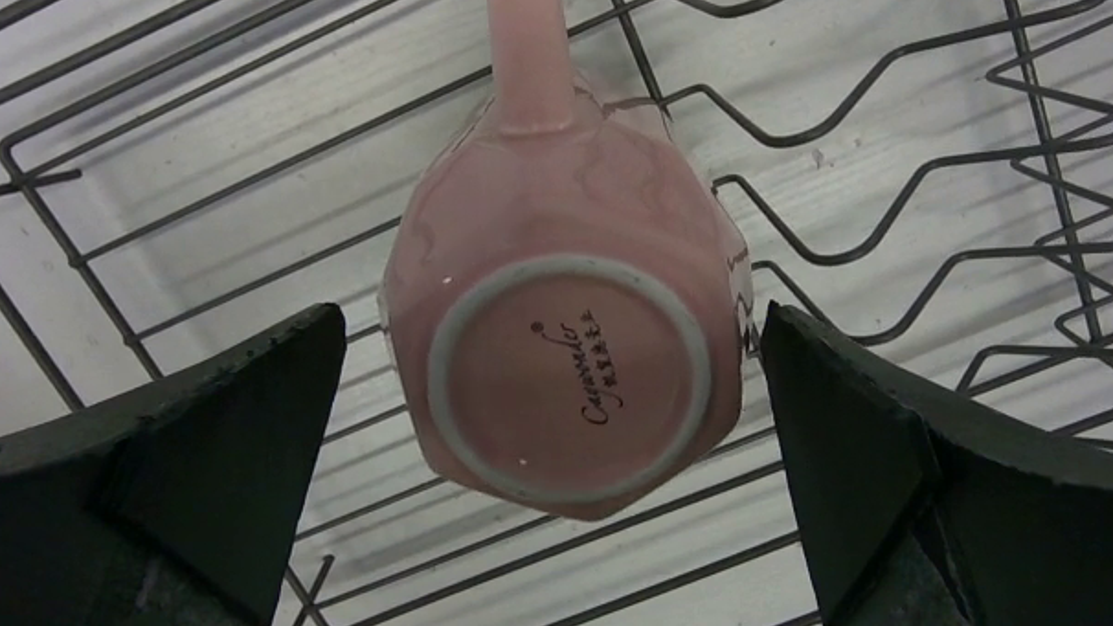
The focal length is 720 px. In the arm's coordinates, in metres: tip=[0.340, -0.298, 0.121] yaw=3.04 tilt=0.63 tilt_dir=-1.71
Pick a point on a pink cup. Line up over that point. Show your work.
Pink cup: at (568, 274)
Spot straight below the gripper: (547, 357)
Gap right in the image ≈ 0.003 m
Gap up in the image ≈ 0.025 m
Image right, in the arm's axes = (cos(yaw), sin(yaw)) = (cos(3.04), sin(3.04)) = (-0.995, 0.101)
Image up, in the arm's axes = (-sin(yaw), cos(yaw)) = (-0.101, -0.995)
Move = gap right × image right + gap up × image up = 0.003 × (-0.995, 0.101) + 0.025 × (-0.101, -0.995) = (-0.006, -0.025) m
Target = tip + move = (0.340, -0.298) + (-0.006, -0.025) = (0.334, -0.323) m
Distance to move = √((-0.006)² + (-0.025)²) = 0.026 m
Lined up before the move (within 0.02 m)? 0.026 ≥ 0.02, so no
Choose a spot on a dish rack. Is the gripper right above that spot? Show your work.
Dish rack: at (928, 112)
Spot straight below the gripper: (547, 357)
Gap right in the image ≈ 0.131 m
Gap up in the image ≈ 0.047 m
Image right, in the arm's axes = (cos(yaw), sin(yaw)) = (cos(3.04), sin(3.04)) = (-0.995, 0.101)
Image up, in the arm's axes = (-sin(yaw), cos(yaw)) = (-0.101, -0.995)
Move = gap right × image right + gap up × image up = 0.131 × (-0.995, 0.101) + 0.047 × (-0.101, -0.995) = (-0.135, -0.034) m
Target = tip + move = (0.340, -0.298) + (-0.135, -0.034) = (0.205, -0.332) m
Distance to move = √((-0.135)² + (-0.034)²) = 0.139 m
Lined up (within 0.02 m)? 0.139 ≥ 0.02, so no
